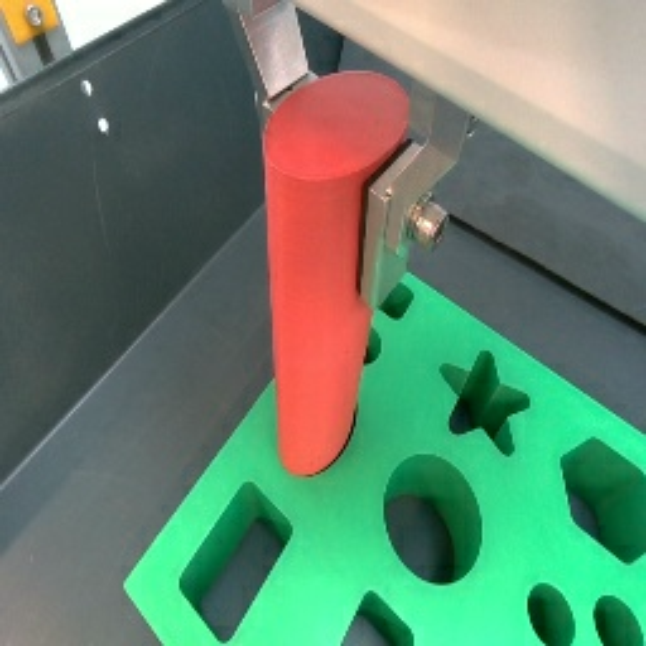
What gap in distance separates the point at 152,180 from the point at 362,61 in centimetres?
22.8

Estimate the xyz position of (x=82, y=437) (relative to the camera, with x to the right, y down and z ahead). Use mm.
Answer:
(-167, 62, 279)

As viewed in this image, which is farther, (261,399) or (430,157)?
(261,399)

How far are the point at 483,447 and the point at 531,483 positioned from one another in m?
0.028

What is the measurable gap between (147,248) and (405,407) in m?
0.216

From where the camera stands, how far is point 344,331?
139 millimetres

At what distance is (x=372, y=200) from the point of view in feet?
0.338

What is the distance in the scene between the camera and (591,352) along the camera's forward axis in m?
0.323

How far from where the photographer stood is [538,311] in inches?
13.50

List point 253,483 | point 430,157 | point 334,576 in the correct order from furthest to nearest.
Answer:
point 253,483 > point 334,576 > point 430,157

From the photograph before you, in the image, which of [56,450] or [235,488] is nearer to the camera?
[235,488]

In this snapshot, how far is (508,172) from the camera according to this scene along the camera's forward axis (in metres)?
0.365

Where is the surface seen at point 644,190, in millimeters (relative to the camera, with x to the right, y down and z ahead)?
(54, -16, 64)

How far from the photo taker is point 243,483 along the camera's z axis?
0.710 ft

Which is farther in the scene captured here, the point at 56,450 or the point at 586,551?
the point at 56,450

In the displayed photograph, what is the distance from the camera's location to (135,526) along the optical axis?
0.251 meters

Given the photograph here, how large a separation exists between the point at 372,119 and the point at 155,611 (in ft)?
0.621

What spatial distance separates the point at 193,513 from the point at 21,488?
0.469ft

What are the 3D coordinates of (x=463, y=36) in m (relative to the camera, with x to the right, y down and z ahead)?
(0.028, -0.040, 0.073)

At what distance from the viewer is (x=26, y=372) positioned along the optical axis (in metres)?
0.259

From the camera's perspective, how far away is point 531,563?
19.9cm

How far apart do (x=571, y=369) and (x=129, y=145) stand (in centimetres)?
36.3

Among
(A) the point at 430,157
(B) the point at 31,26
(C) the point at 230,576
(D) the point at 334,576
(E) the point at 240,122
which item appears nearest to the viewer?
(A) the point at 430,157
